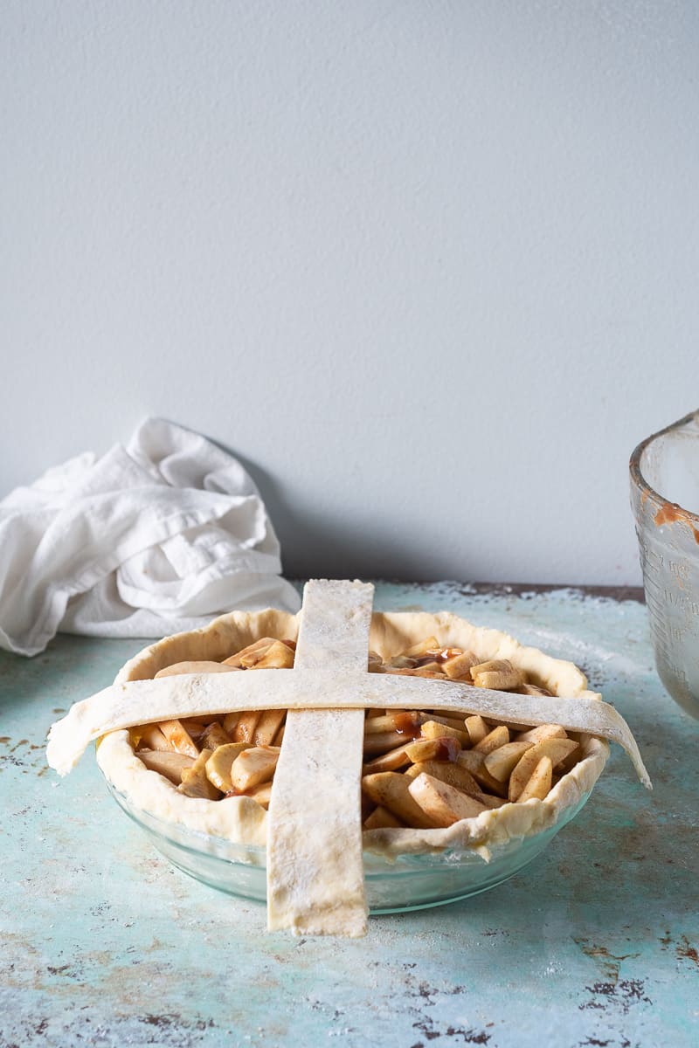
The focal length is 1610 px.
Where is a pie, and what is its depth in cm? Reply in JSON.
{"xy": [346, 740], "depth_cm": 77.0}
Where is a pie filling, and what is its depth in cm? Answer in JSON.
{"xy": [394, 743], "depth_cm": 78.7}
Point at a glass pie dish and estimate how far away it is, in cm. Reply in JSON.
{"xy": [391, 842], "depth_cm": 72.2}
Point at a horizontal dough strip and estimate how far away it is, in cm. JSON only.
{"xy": [319, 698], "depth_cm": 79.2}
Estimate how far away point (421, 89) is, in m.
1.02
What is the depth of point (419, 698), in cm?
79.4
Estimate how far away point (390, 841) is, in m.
0.72
